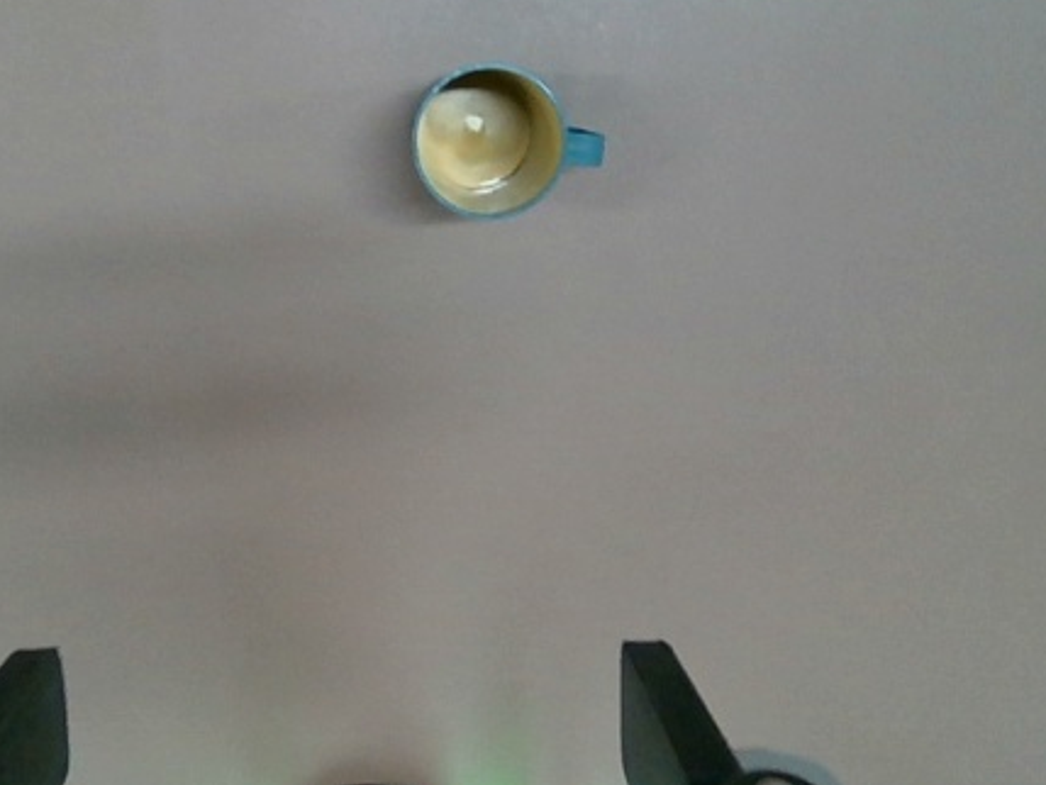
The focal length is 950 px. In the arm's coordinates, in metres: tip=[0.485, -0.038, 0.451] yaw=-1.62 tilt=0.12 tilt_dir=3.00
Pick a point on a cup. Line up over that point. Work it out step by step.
Cup: at (493, 142)
Spot straight below the gripper: (389, 244)
Gap right in the image ~ 0.064 m
Gap up in the image ~ 0.064 m
Image right, in the arm's axes = (cos(yaw), sin(yaw)) = (cos(-1.62), sin(-1.62)) = (-0.049, -0.999)
Image up, in the arm's axes = (-sin(yaw), cos(yaw)) = (0.999, -0.049)
Move = gap right * image right + gap up * image up = 0.064 * (-0.049, -0.999) + 0.064 * (0.999, -0.049) = (0.061, -0.067) m
New position = tip + move = (0.485, -0.038) + (0.061, -0.067) = (0.546, -0.105) m
Distance to move = sqrt(0.061**2 + (-0.067)**2) = 0.091 m
Already lined up (within 0.02 m)? 0.091 >= 0.02, so no
